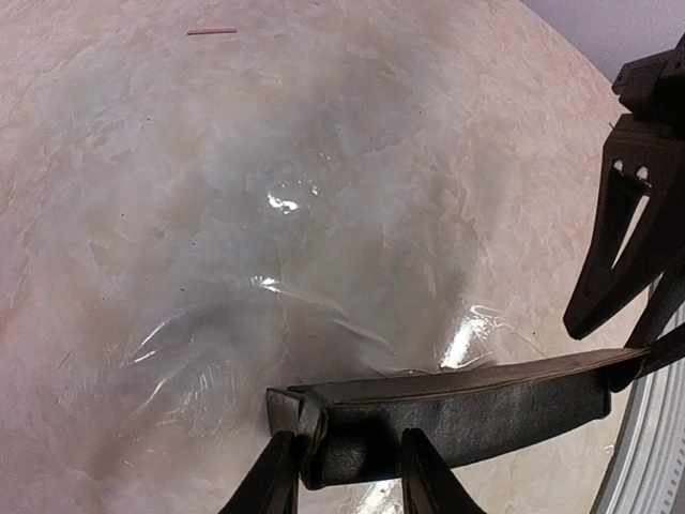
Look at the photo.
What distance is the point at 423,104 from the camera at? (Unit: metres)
Its depth is about 0.253 m.
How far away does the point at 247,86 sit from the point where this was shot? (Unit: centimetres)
I'd say 21.5 cm.
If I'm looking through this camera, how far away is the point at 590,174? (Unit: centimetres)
It's 29.7 cm away.
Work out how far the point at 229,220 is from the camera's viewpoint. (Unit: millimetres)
186 mm or so.
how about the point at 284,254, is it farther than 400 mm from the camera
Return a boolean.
false
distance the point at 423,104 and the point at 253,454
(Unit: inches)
Straight line: 9.6 in.
